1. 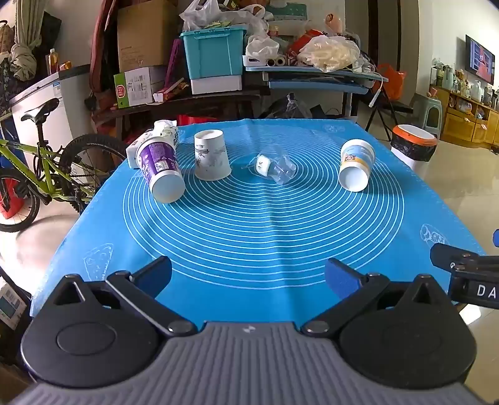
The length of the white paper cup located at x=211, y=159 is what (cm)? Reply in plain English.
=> Taking its longest dimension, the white paper cup located at x=211, y=159 measures about 9.1 cm.
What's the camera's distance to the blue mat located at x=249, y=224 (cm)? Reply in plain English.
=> Looking through the camera, the blue mat located at x=249, y=224 is about 30.3 cm away.
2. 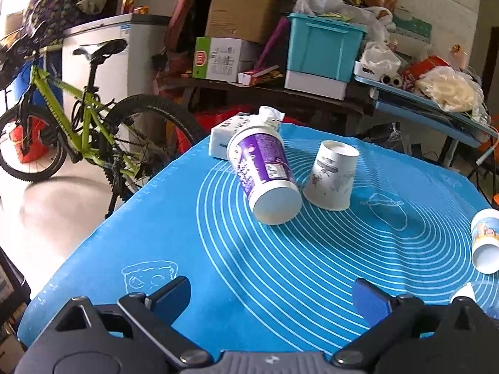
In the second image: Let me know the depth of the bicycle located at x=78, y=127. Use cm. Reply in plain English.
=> Seen from the camera, the bicycle located at x=78, y=127 lies at a depth of 72.8 cm.
